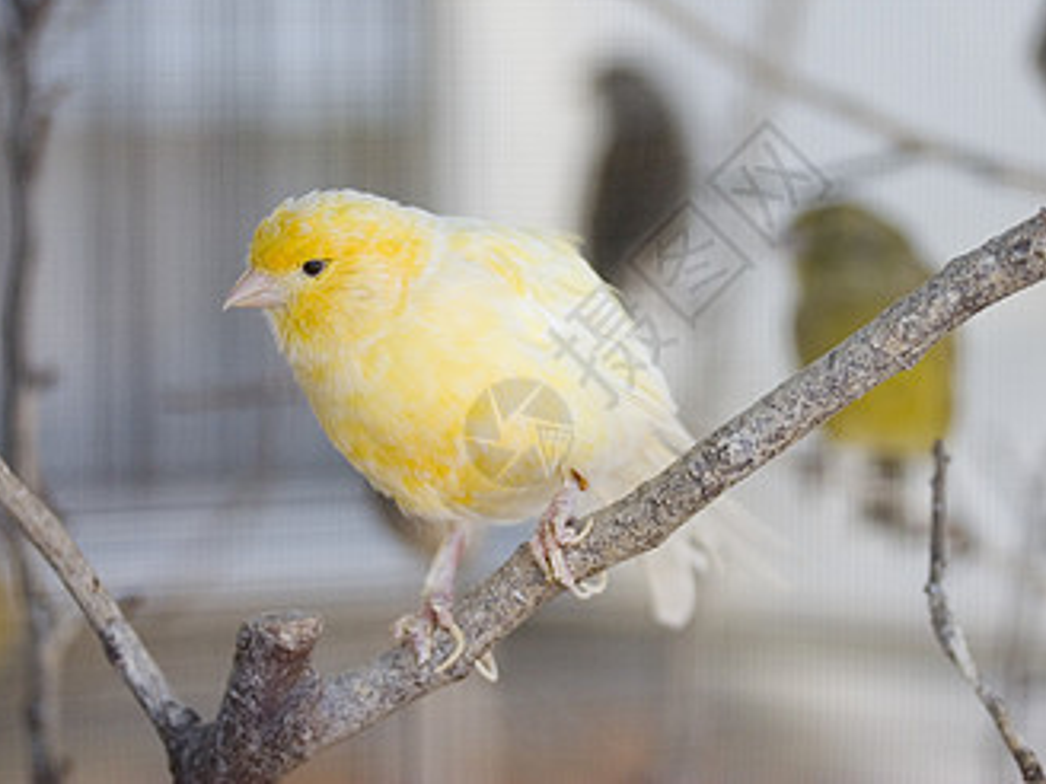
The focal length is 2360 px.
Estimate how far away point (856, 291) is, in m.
0.65
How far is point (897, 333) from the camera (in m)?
0.40
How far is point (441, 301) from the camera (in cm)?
42.4
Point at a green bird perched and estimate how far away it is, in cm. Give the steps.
Position in the image: (846, 304)
Endpoints: (833, 205), (904, 524)
Apparent size = √((904 − 833)² + (524 − 205)²) = 327 px
Physical size ≈ 9.1 cm
Distance from the camera = focal length × physical size ÷ apparent size = 2360 × 9.1 ÷ 327 = 65.7 cm
